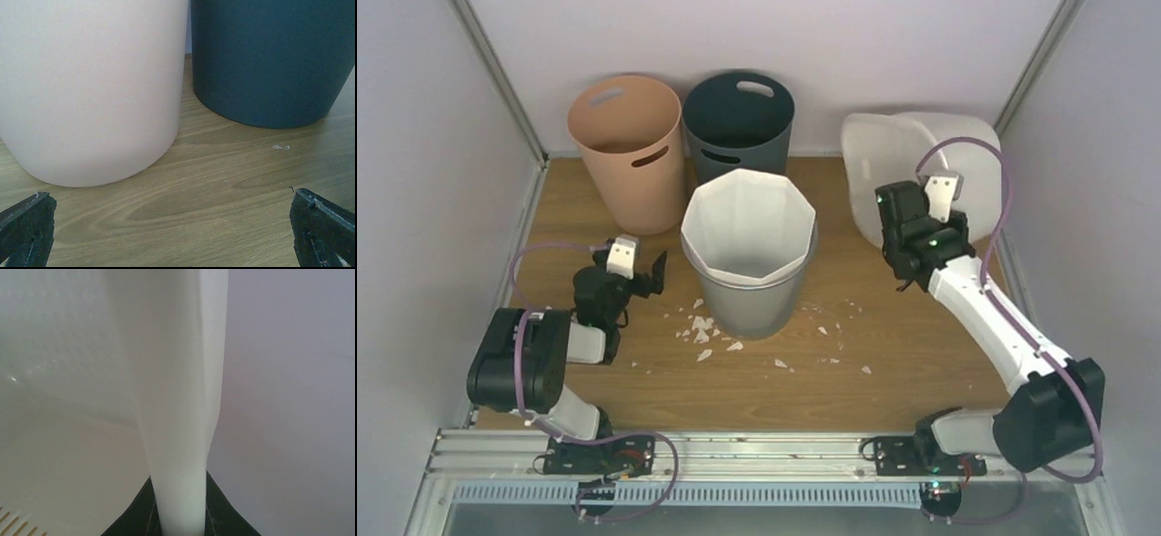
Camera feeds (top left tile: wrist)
fingertip offset to the peach bin at (75, 69) ... left: 57 millimeters, up: 33 millimeters and forward: 74 millimeters
